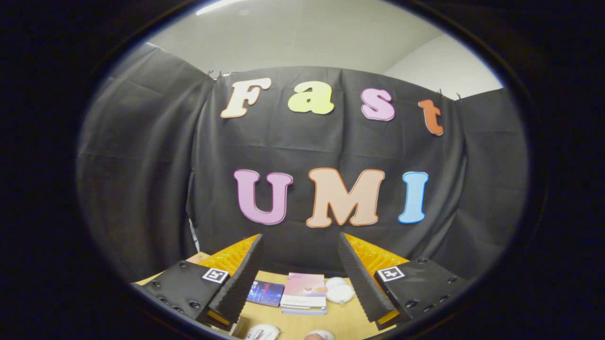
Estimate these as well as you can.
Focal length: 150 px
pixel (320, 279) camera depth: 20.7 inches
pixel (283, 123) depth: 30.3 inches
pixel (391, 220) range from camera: 26.9 inches
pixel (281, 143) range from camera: 30.1 inches
